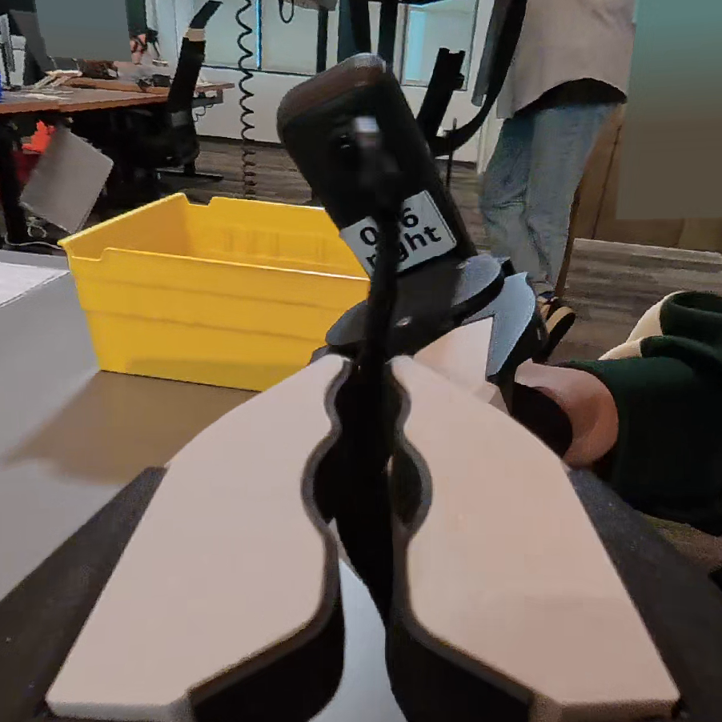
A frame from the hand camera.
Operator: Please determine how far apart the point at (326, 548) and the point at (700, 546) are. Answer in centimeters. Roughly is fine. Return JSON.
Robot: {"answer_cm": 37}
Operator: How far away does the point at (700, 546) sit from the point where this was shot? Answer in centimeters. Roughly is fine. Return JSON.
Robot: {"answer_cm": 38}
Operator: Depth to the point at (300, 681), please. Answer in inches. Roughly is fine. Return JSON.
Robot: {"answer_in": 3}
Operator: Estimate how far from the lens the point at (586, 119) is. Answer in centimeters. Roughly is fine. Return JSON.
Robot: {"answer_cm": 186}
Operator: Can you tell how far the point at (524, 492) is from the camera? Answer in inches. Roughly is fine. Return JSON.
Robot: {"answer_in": 3}
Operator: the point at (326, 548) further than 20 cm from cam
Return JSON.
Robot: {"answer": false}
